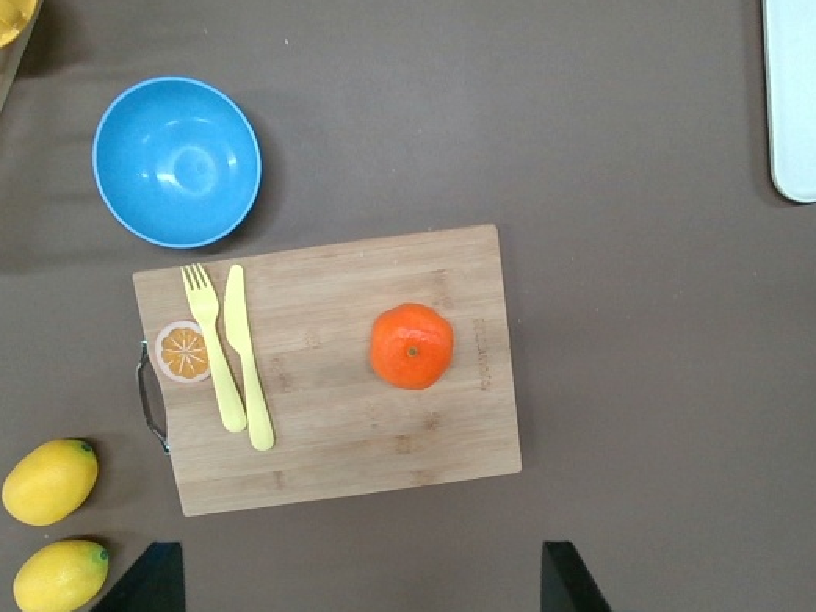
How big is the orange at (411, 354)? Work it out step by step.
Actual size: about 7.2 cm
Edge pixels: (411, 304), (411, 388)
Size in pixels = 388 - 304 = 84 px
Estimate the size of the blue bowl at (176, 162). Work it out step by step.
Actual size: about 13.6 cm
Edge pixels: (176, 77), (176, 248)
Size in pixels = 248 - 77 = 171 px
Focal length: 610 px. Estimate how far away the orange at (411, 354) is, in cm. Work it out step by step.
Distance from the camera = focal length * actual size / size in pixels = 610 * 7.2 / 84 = 52.3 cm
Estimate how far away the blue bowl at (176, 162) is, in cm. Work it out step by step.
Distance from the camera = focal length * actual size / size in pixels = 610 * 13.6 / 171 = 48.5 cm
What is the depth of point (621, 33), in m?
0.53
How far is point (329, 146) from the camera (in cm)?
54.1
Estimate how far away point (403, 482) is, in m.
0.58
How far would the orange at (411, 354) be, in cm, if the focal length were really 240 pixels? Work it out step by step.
Distance from the camera = focal length * actual size / size in pixels = 240 * 7.2 / 84 = 20.6 cm
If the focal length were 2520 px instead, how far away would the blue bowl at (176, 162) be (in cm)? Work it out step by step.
Distance from the camera = focal length * actual size / size in pixels = 2520 * 13.6 / 171 = 200.4 cm
